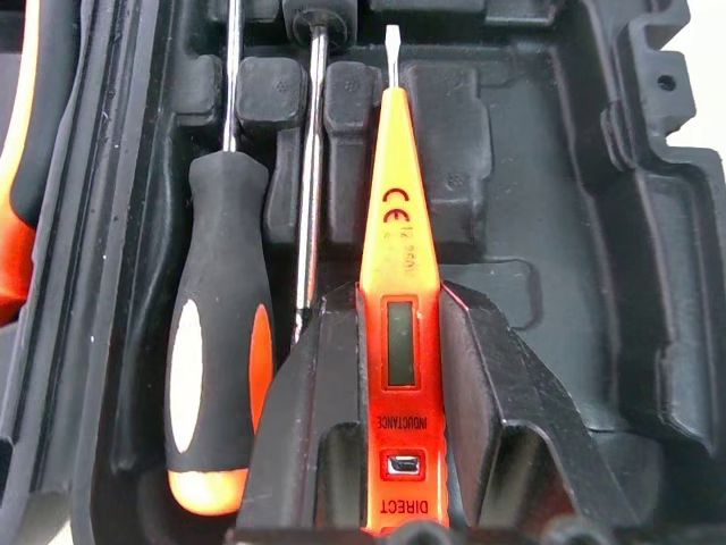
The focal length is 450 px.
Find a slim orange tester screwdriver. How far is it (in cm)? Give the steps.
Location: (391, 206)
Opposite edges: (360, 290), (439, 288)
Apparent size = √((439 − 360)² + (290 − 288)²) = 79 px
Physical size ≈ 1.6 cm
Depth = focal length × physical size / apparent size = 450 × 1.6 / 79 = 9.1 cm
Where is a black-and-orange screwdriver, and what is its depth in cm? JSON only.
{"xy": [217, 341], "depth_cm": 9.7}
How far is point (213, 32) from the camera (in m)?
0.128
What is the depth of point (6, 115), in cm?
11.5
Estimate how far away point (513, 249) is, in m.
0.124
